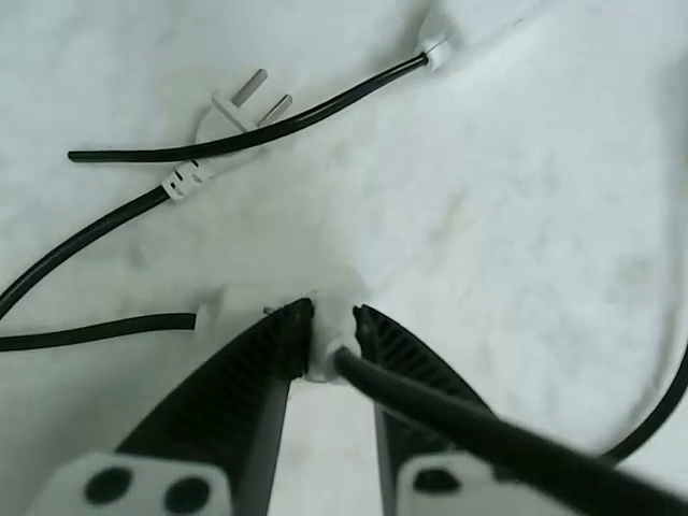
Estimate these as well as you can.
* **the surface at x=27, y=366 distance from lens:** 16.1 cm
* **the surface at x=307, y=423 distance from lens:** 16.0 cm
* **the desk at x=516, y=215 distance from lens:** 16.9 cm
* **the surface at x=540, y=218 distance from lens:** 16.9 cm
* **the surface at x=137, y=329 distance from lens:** 16.2 cm
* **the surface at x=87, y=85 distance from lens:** 17.8 cm
